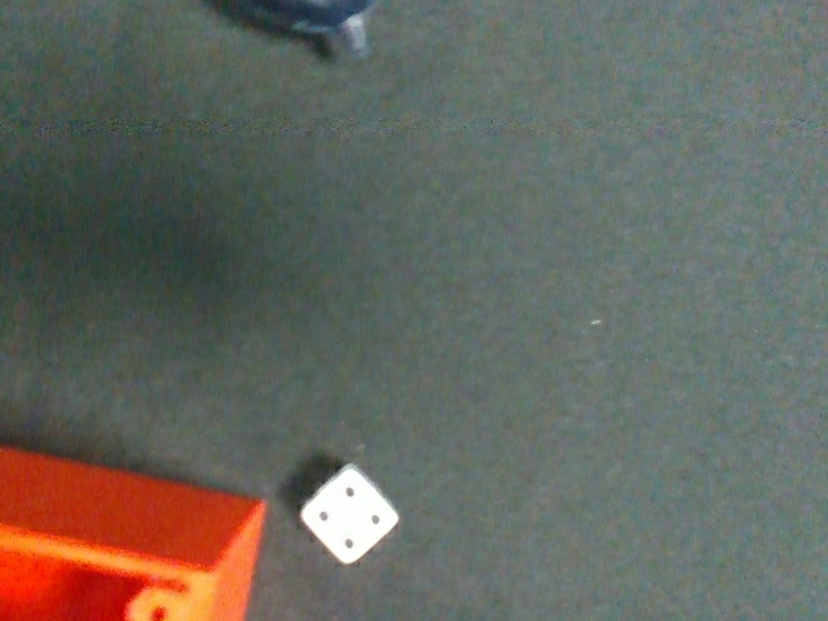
The white die less wide than 4 centimeters? Yes or no?
Answer: yes
How far apart, point to point, are the red pot at pixel x=35, y=601 and the white die at pixel x=350, y=515 (cm)?
Answer: It comes to 8.1 centimeters.
